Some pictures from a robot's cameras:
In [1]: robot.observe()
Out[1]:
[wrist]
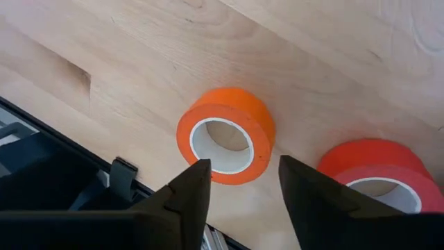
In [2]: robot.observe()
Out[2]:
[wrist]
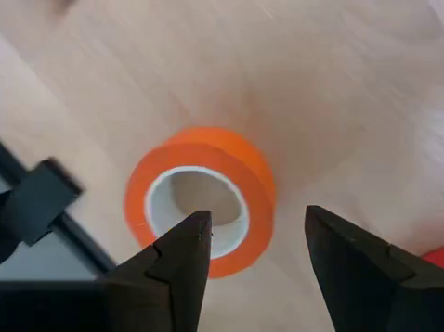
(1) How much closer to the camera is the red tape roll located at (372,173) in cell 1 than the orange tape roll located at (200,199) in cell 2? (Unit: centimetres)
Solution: 3.1 cm
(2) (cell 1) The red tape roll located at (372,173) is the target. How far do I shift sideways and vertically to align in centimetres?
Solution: Right by 6.7 cm, down by 0.8 cm
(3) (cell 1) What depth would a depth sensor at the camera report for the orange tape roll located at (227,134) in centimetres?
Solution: Roughly 16.5 cm
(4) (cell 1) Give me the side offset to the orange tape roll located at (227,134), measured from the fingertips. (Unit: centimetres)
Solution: Left by 0.7 cm
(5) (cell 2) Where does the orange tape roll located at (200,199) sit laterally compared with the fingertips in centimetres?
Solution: Left by 2.4 cm
